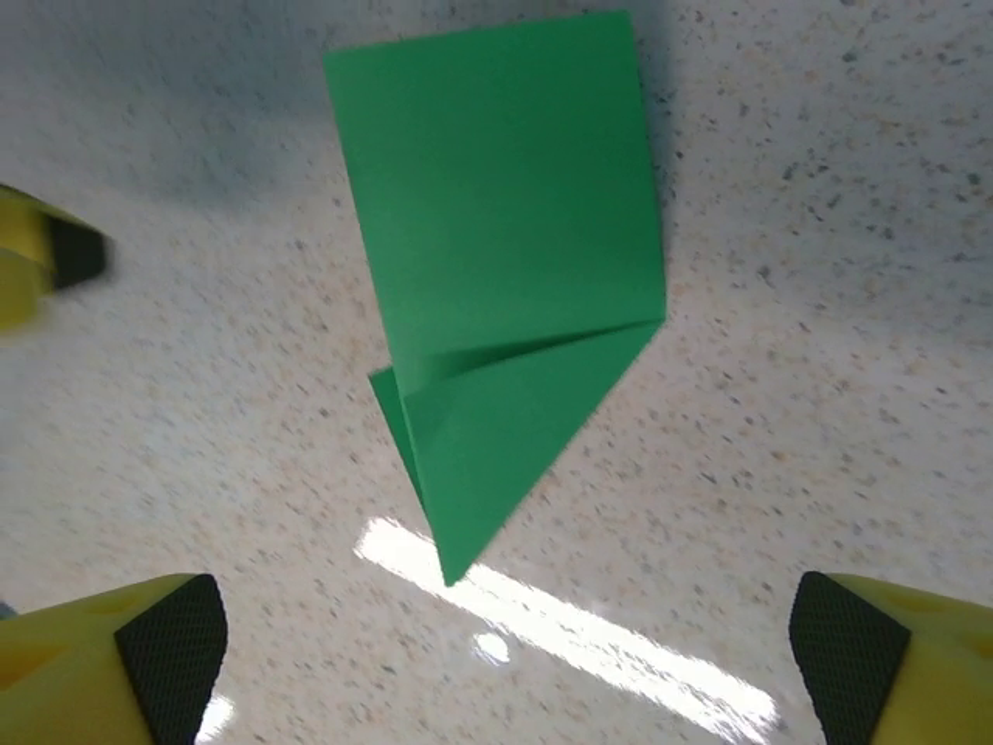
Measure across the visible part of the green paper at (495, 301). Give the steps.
Physical span: about 9.4 cm
Edges: (383, 318), (661, 276)
Span in the image = sqrt((661 - 383)^2 + (318 - 276)^2) = 281 px
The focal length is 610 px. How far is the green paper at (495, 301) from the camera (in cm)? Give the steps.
Depth = focal length * physical span / span in the image = 610 * 9.4 / 281 = 20.4 cm
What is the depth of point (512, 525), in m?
0.229
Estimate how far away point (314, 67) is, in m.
0.264
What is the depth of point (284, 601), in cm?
27.4
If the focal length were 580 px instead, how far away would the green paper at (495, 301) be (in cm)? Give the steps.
Depth = focal length * physical span / span in the image = 580 * 9.4 / 281 = 19.4 cm
